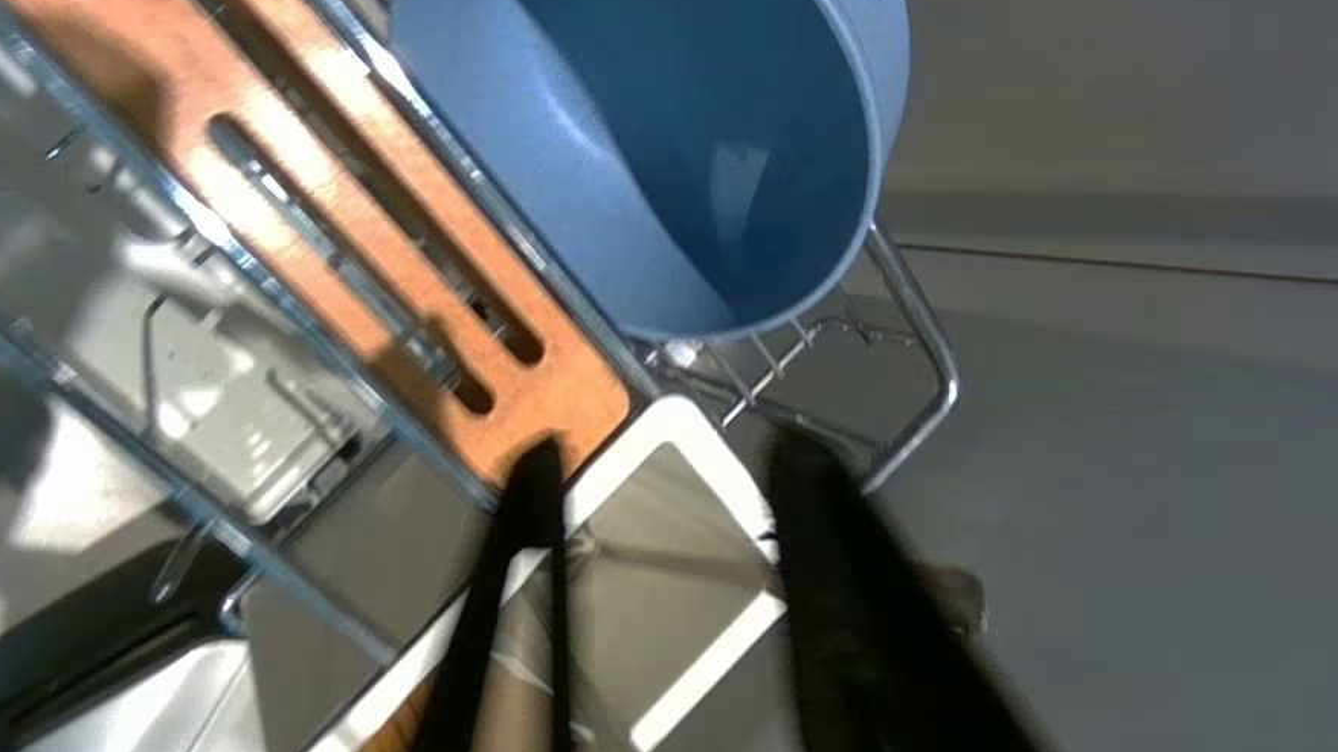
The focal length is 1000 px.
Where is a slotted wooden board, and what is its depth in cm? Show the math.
Pixel: (150, 54)
Opposite edges: (241, 238), (385, 95)
Apparent size = sqrt((385 - 241)^2 + (238 - 95)^2) = 203 px
Real size: about 4.1 cm
Distance from the camera = focal length * real size / apparent size = 1000 * 4.1 / 203 = 20.2 cm
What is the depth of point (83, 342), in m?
0.564
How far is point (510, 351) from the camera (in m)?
0.234
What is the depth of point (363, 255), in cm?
21.1
